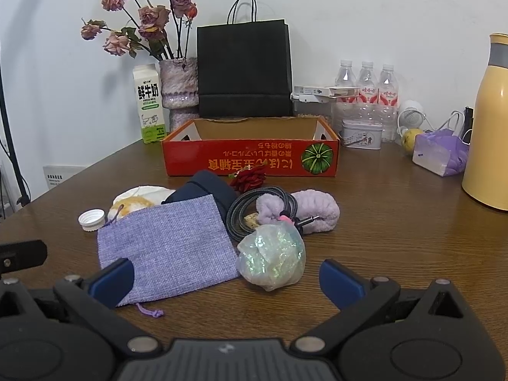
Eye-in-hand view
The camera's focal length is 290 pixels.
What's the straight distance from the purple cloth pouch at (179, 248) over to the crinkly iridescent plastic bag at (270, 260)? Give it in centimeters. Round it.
About 10 centimeters.

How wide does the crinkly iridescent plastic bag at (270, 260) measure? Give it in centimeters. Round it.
About 6 centimeters.

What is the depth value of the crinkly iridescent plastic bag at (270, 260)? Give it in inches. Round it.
About 9 inches.

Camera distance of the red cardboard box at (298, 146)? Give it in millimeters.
About 486 millimeters.

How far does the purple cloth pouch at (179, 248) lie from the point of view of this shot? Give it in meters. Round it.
About 0.28 meters.

